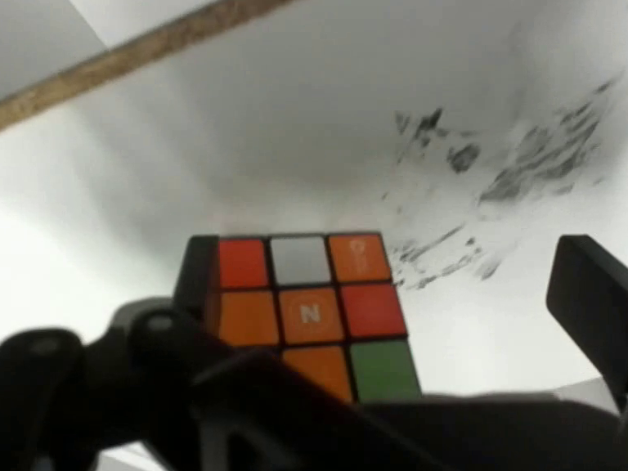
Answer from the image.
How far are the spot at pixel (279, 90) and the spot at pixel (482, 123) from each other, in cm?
5.3 cm.
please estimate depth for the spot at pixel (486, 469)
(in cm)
8.1 cm.
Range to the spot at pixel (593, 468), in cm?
7.7 cm.
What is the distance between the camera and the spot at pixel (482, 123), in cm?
15.1 cm.
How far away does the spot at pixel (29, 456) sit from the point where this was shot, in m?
0.078 m.
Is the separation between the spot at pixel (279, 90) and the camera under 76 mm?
No.
